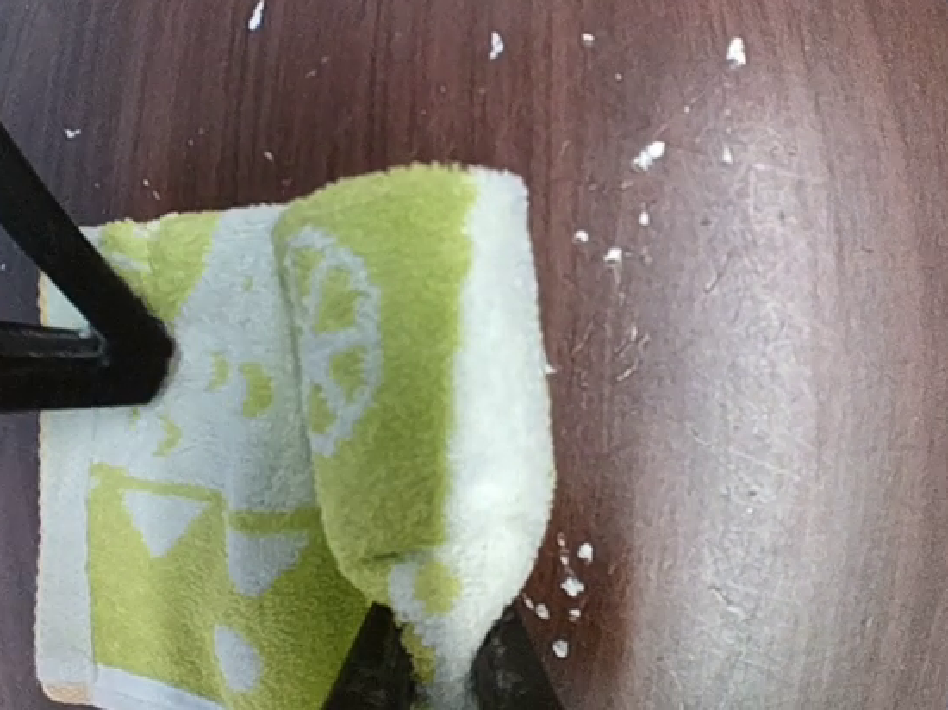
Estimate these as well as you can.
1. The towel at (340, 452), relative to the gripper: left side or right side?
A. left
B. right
A. left
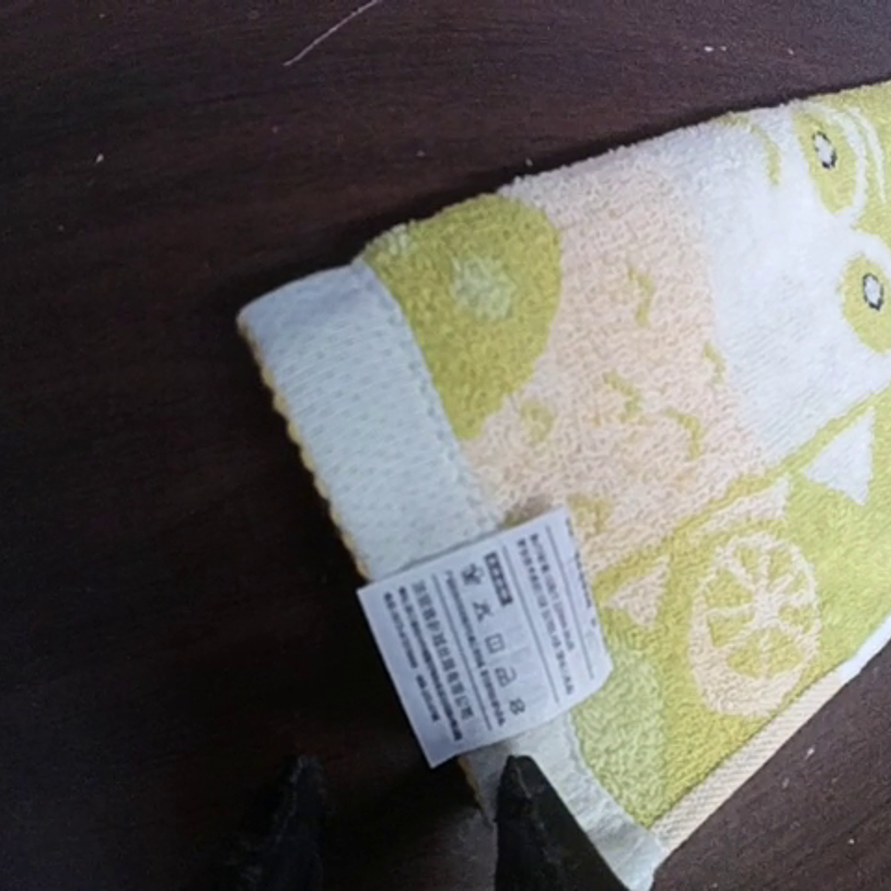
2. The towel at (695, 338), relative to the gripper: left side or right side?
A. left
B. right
B. right
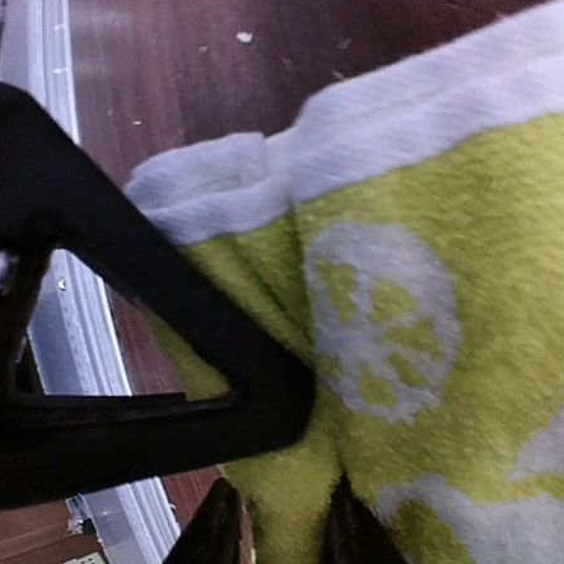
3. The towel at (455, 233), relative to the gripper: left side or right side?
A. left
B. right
B. right
